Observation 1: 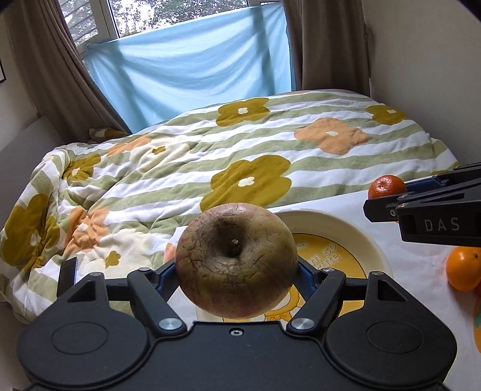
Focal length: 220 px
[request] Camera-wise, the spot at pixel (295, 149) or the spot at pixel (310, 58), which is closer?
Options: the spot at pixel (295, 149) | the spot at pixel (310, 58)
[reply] the spot at pixel (295, 149)
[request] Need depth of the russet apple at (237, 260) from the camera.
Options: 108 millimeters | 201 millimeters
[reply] 108 millimeters
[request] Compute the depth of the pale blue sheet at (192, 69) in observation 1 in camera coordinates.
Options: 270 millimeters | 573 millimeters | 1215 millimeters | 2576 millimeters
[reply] 1215 millimeters
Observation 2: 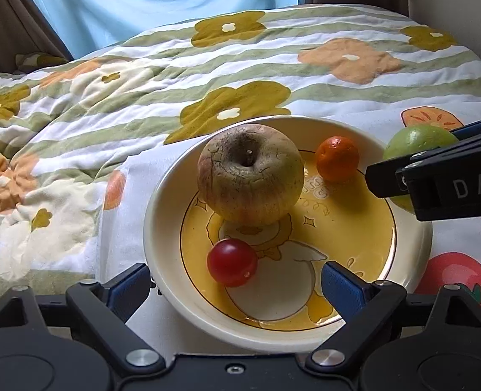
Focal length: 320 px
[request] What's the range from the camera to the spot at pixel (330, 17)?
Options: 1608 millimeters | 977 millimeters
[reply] 977 millimeters
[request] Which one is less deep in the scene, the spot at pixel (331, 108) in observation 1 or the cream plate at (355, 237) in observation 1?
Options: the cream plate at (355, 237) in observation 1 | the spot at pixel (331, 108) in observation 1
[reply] the cream plate at (355, 237) in observation 1
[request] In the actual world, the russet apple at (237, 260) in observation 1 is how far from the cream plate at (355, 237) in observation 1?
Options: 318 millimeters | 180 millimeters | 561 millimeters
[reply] 180 millimeters
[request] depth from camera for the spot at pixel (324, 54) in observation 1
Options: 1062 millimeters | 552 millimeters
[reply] 1062 millimeters
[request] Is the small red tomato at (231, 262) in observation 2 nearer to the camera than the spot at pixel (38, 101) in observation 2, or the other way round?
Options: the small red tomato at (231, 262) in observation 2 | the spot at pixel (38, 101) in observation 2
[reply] the small red tomato at (231, 262) in observation 2
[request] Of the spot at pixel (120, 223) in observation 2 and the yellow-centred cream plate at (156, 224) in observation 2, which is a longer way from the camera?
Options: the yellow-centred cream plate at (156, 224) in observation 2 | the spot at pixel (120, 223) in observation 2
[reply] the spot at pixel (120, 223) in observation 2
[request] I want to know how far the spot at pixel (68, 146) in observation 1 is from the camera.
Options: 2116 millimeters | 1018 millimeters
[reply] 1018 millimeters
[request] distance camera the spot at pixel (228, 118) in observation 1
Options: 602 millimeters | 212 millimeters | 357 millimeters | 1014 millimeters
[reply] 1014 millimeters
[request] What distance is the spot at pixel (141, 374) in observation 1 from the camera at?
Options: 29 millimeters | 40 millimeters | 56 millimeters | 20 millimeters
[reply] 40 millimeters
